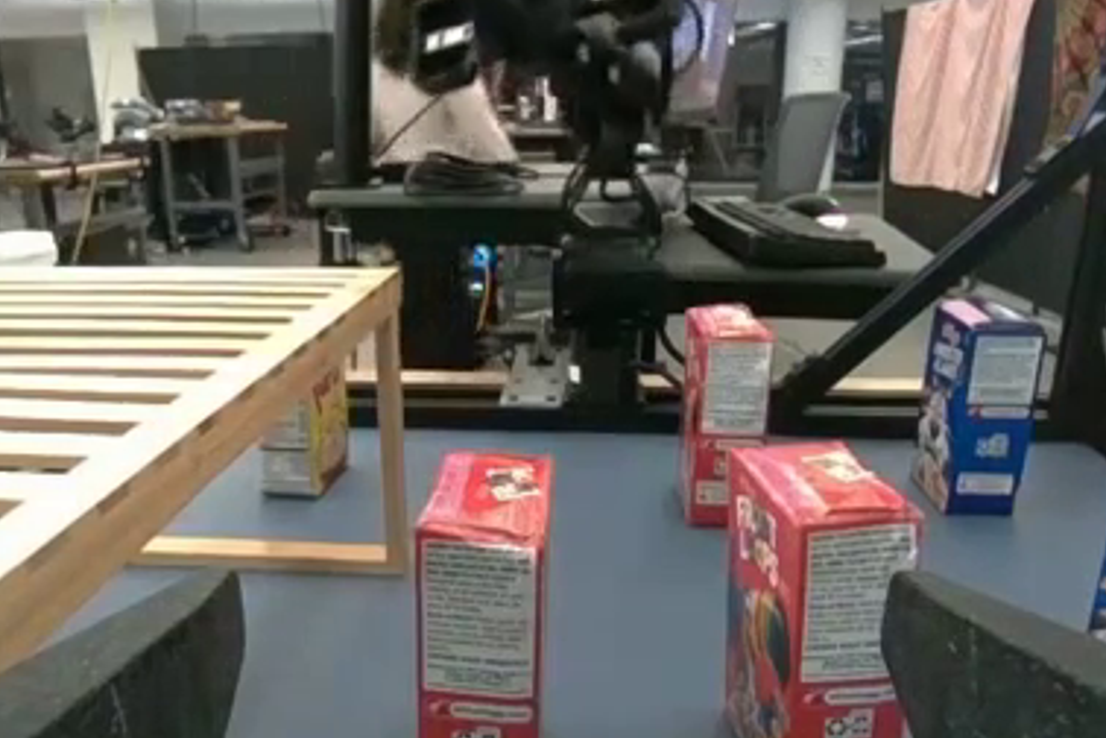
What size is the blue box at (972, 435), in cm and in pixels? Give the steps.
Physical span ~ 13.1 cm
Opposite edges: (962, 513), (992, 301)
Apparent span = sqrt((992 - 962)**2 + (513 - 301)**2) = 214 px
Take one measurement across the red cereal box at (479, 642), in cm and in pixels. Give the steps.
Physical span ~ 4.0 cm
Opposite edges: (418, 640), (541, 645)
Apparent span = sqrt((541 - 418)**2 + (645 - 640)**2) = 123 px
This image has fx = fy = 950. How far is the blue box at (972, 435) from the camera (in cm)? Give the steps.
Distance = focal length * physical span / apparent span = 950 * 13.1 / 214 = 58.2 cm
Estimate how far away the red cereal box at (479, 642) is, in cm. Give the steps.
Distance = focal length * physical span / apparent span = 950 * 4.0 / 123 = 30.9 cm
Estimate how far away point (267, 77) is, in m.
5.33
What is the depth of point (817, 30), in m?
4.86
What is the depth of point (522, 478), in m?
0.34
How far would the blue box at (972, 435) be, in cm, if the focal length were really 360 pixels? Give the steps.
Distance = focal length * physical span / apparent span = 360 * 13.1 / 214 = 22.0 cm
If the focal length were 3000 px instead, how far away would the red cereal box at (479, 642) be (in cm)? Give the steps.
Distance = focal length * physical span / apparent span = 3000 * 4.0 / 123 = 97.6 cm
